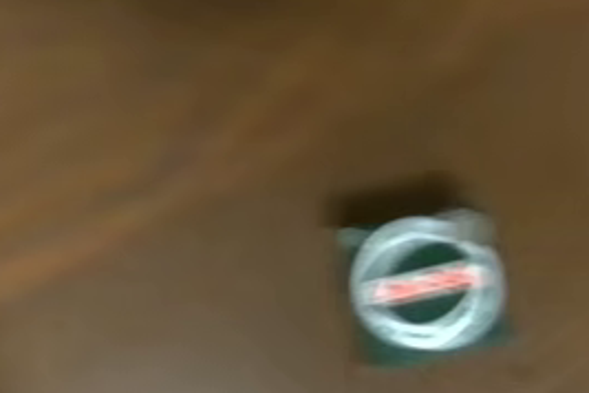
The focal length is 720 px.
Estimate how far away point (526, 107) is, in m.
0.33
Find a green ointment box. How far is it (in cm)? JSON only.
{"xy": [424, 270], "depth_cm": 30.3}
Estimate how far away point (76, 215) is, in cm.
32.8
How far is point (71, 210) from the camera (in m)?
0.33
